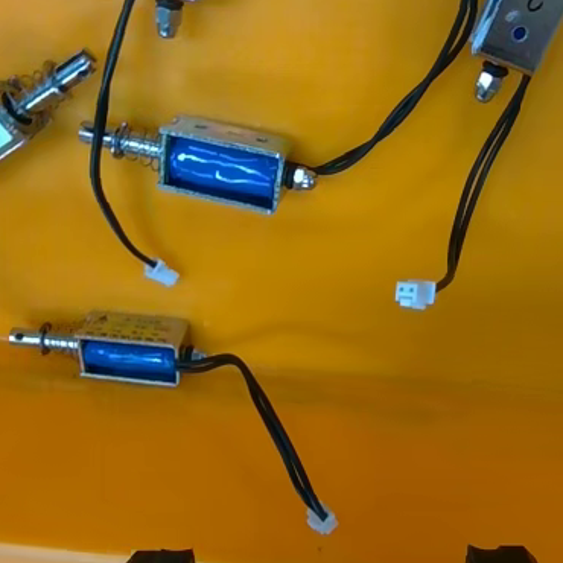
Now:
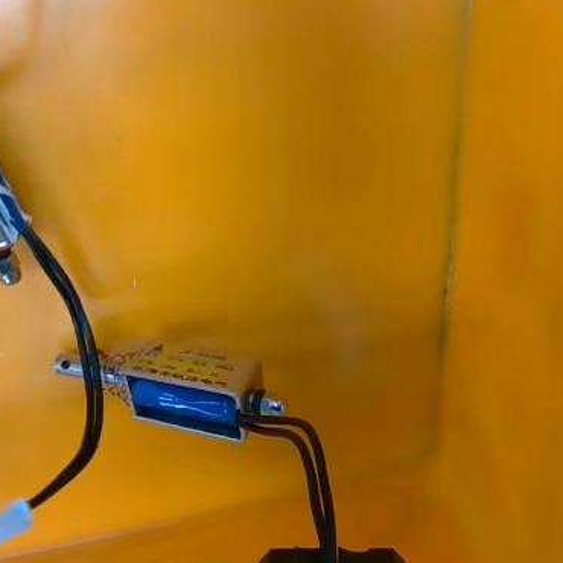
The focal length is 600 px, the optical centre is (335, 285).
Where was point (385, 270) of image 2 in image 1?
out of view
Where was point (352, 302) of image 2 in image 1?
out of view
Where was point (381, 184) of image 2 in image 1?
out of view
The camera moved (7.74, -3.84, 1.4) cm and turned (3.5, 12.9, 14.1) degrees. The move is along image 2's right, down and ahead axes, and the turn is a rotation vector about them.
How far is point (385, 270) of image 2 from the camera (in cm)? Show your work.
Match in image 1: out of view, so can't triangulate
Depth ~ 16.5 cm
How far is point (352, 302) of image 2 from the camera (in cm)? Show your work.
Match in image 1: out of view, so can't triangulate
Depth ~ 16.7 cm
